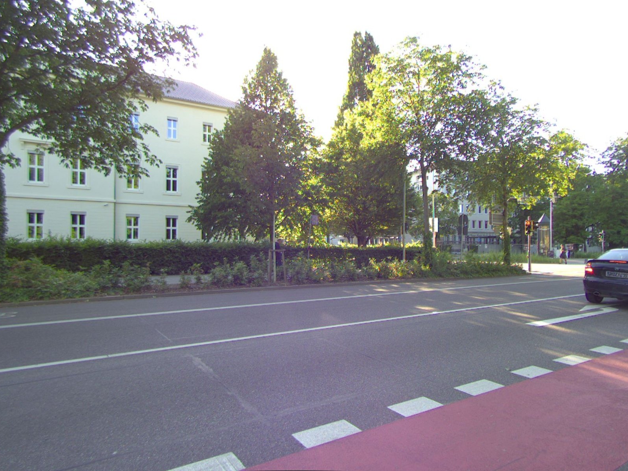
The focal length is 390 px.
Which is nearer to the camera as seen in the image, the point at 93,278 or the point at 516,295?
the point at 516,295

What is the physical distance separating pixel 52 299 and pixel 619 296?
1519cm

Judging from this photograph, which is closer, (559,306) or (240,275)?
(559,306)

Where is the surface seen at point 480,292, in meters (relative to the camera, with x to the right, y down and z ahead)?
(4.94, 1.63, 11.70)

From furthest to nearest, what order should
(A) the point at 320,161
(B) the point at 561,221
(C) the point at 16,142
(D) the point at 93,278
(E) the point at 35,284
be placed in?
(B) the point at 561,221 → (C) the point at 16,142 → (A) the point at 320,161 → (D) the point at 93,278 → (E) the point at 35,284

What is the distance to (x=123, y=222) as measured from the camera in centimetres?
3023

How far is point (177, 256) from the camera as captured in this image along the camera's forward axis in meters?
18.0

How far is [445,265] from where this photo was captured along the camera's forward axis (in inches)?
811

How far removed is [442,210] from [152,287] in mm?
57741

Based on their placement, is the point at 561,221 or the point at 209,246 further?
the point at 561,221

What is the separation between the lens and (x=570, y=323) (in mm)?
7340

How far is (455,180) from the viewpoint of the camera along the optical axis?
22.8 meters

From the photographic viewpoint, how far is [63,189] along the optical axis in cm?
2762

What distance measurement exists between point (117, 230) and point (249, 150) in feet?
69.1

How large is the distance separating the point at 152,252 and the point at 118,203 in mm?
15451

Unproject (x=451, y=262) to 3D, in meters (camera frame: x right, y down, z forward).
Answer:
(7.23, 1.39, 20.75)

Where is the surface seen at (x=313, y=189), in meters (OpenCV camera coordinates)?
(-0.03, -2.56, 22.34)

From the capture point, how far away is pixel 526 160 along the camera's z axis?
807 inches

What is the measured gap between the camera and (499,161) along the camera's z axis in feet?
73.6

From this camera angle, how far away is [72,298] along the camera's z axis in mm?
10210

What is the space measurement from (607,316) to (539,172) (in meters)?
15.9

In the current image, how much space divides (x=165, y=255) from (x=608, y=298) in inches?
638

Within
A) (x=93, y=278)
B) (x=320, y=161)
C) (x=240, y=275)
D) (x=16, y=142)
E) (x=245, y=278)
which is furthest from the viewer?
(x=16, y=142)
